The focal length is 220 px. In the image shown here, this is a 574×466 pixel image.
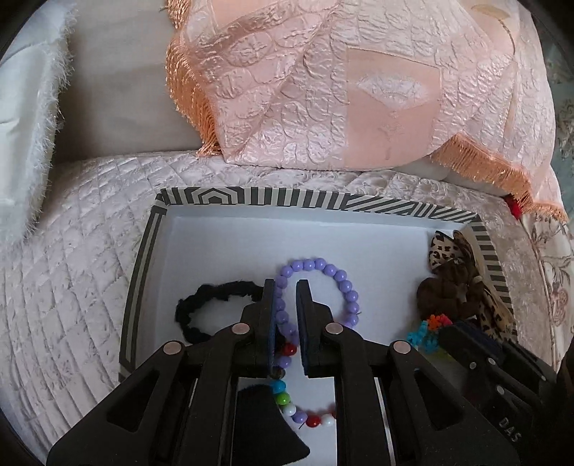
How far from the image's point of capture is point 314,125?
21.1 centimetres

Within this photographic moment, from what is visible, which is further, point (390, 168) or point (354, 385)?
point (390, 168)

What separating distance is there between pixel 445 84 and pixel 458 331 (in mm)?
229

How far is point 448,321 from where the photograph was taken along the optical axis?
4.93 inches

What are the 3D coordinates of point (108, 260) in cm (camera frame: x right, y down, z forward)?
(-15.9, 2.3, 15.3)

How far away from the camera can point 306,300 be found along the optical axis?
0.101m

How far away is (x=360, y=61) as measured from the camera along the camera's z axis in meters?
0.153

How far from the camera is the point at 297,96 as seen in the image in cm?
19.1

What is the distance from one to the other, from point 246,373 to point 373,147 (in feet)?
0.765

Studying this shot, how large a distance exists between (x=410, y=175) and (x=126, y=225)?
1.114 feet

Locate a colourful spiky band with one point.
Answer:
[429,328]

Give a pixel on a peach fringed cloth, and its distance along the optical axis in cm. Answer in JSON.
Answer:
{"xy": [323, 90], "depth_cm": 18.2}

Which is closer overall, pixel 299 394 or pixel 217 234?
pixel 299 394

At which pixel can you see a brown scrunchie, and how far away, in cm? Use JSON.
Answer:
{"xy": [441, 294], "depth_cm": 14.5}

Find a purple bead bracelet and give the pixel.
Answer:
[323,267]

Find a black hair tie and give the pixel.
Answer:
[201, 305]

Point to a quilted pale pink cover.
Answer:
[72,269]

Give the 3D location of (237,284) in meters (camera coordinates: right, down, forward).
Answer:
(-0.033, 0.034, 0.150)

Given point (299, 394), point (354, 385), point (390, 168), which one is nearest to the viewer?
point (354, 385)

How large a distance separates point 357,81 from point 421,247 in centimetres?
17.6

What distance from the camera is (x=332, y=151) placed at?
0.221 metres

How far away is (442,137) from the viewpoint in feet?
0.605

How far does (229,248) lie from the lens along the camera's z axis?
167 mm
